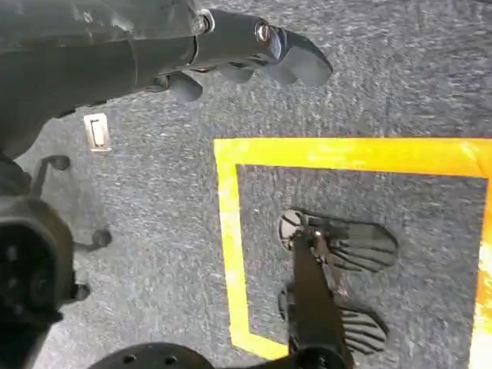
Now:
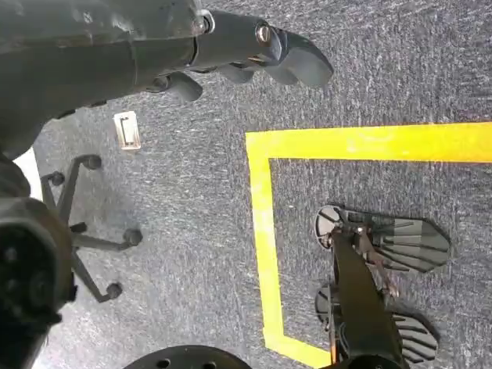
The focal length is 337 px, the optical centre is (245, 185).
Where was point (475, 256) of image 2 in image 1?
[419, 257]
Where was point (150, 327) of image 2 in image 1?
[119, 328]
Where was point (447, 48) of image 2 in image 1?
[395, 70]
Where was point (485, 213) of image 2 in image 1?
[426, 219]
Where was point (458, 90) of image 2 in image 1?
[405, 108]
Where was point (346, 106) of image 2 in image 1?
[307, 118]
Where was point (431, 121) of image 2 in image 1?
[381, 135]
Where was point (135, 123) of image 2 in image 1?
[106, 125]
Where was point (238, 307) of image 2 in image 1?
[206, 307]
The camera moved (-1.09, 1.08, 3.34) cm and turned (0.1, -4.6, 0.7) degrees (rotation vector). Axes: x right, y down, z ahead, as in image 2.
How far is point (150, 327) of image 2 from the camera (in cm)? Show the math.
Match in image 1: (119, 328)
Lens distortion: small
Without the rotation = (119, 328) rotated by (-0.1, 4.6, -0.7) degrees = (151, 326)
Disparity in x = 151 - 150 = 1 px, too small to triangulate
Estimated depth ≈ 112.9 cm
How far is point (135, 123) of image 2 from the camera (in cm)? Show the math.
Match in image 1: (106, 125)
Lens distortion: small
Without the rotation = (106, 125) rotated by (-0.1, 4.6, -0.7) degrees = (136, 129)
Disparity in y = 129 - 123 = 6 px, too small to triangulate
Estimated depth ≈ 90.9 cm
